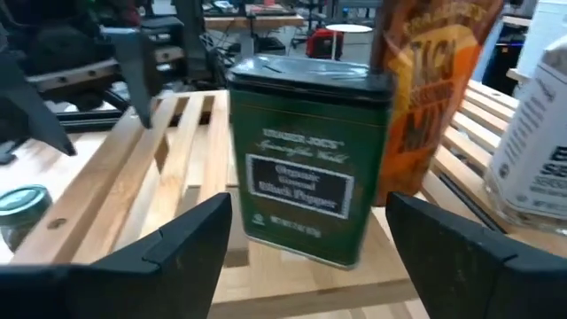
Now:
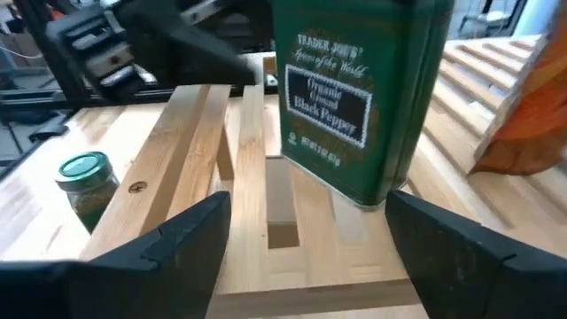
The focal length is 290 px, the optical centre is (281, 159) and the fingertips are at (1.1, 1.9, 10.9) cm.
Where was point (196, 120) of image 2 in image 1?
[126, 158]
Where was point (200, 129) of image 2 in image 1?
[127, 167]
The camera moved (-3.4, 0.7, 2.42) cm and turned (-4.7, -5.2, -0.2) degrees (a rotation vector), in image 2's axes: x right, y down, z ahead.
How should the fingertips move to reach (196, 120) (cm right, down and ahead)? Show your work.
In image 1: (126, 158)
Lens distortion: small
Without the rotation = (126, 158) rotated by (4.7, 5.2, 0.2) degrees = (158, 134)
Shift in x = 158 − 196 = -38 px
Pixels from centre = 158 − 281 = -123 px
Depth = (focal length × move right − pixels from centre × move ahead) ÷ shift = (290 × (-3.4) − (-123) × 2.42) ÷ (-38) = (-986 − (-297.66)) ÷ (-38) = -688.34 ÷ (-38) = 18.1 cm
Right of the camera = (x − centre x) × depth ÷ focal length = (196 − 281) × 18.1 ÷ 290 = -5.3 cm
Down from the camera = (y − centre y) × depth ÷ focal length = (120 − 159) × 18.1 ÷ 290 = -2.4 cm
Offset = (right, down, depth) − fingertips = (-5.3, -2.4, 18.1) − (1.1, 1.9, 10.9) = (-6.4, -4.3, 7.2) cm
If I closed now, would that point be between the fingertips? no
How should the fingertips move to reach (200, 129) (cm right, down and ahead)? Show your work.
In image 1: (127, 167)
Lens distortion: small
Without the rotation = (127, 167) rotated by (4.7, 5.2, 0.2) degrees = (159, 143)
Shift in x = 159 − 200 = -41 px
Pixels from centre = 159 − 281 = -122 px
Depth = (focal length × move right − pixels from centre × move ahead) ÷ shift = (290 × (-3.4) − (-122) × 2.42) ÷ (-41) = (-986 − (-295.24)) ÷ (-41) = -690.76 ÷ (-41) = 16.8 cm
Right of the camera = (x − centre x) × depth ÷ focal length = (200 − 281) × 16.8 ÷ 290 = -4.7 cm
Down from the camera = (y − centre y) × depth ÷ focal length = (129 − 159) × 16.8 ÷ 290 = -1.7 cm
Offset = (right, down, depth) − fingertips = (-4.7, -1.7, 16.8) − (1.1, 1.9, 10.9) = (-5.8, -3.6, 5.9) cm
If I closed now, would that point be between the fingertips? no
